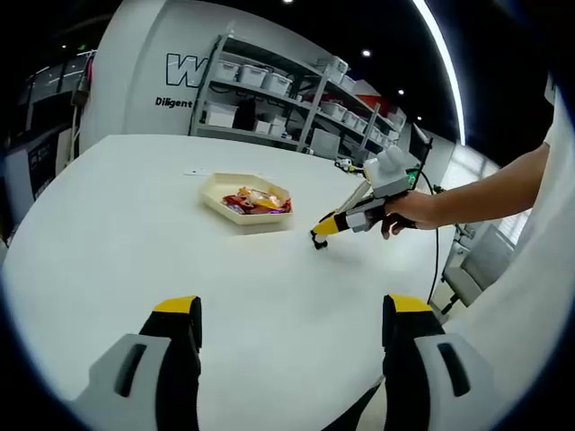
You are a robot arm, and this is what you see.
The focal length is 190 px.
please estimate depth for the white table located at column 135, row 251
19.7 centimeters
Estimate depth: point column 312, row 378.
14.1 centimeters
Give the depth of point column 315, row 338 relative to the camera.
19.0 centimeters
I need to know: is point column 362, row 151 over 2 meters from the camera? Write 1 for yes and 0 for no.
1
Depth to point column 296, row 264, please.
30.1 centimeters
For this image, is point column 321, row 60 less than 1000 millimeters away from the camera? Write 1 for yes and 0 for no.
0
